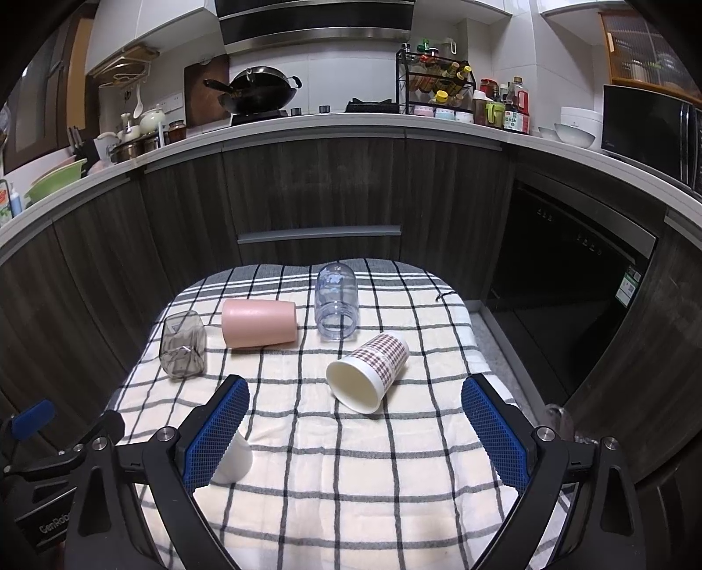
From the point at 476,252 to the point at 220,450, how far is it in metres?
1.050

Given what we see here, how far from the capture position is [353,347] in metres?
0.389

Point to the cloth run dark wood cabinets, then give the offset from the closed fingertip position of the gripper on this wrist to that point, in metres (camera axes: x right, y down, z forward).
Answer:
[316,193], offset (-0.127, -0.386, 0.686)

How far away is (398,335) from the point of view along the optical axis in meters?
0.335

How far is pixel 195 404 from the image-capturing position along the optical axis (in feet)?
0.967

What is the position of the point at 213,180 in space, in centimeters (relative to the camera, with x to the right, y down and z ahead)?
(-47.4, -40.5, 74.7)

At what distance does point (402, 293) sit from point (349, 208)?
0.476 m

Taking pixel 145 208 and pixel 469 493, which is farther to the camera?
pixel 145 208

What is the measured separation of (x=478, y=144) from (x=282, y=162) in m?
0.641

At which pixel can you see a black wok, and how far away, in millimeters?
[259, 94], 723 millimeters

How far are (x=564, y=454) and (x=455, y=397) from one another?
0.276m

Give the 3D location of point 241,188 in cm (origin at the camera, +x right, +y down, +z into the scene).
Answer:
(-37.5, -37.4, 77.9)

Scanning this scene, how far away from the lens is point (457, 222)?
2.920 ft

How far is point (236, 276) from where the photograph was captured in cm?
55.7

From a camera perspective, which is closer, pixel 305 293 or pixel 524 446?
pixel 524 446

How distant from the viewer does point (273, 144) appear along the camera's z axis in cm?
70.3

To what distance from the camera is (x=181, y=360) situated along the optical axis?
0.310 m

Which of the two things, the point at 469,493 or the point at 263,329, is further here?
the point at 263,329

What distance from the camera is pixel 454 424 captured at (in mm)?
278

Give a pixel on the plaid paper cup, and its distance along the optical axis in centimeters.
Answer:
[368, 377], 26.4 centimeters
